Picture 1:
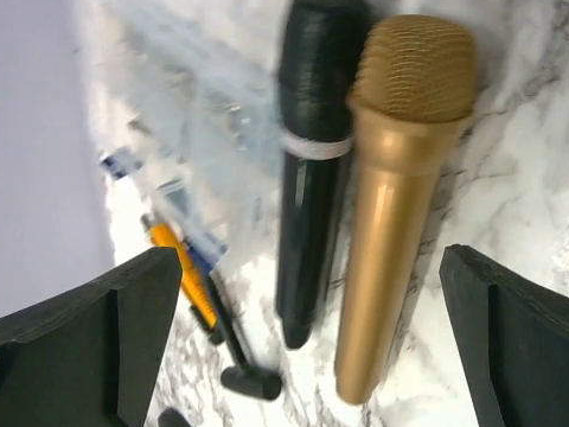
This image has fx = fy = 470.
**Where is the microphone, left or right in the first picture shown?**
right

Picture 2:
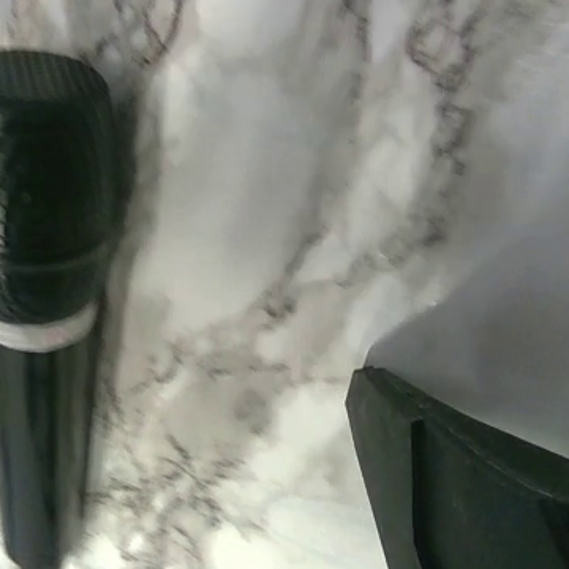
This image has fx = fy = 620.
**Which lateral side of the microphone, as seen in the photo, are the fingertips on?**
right

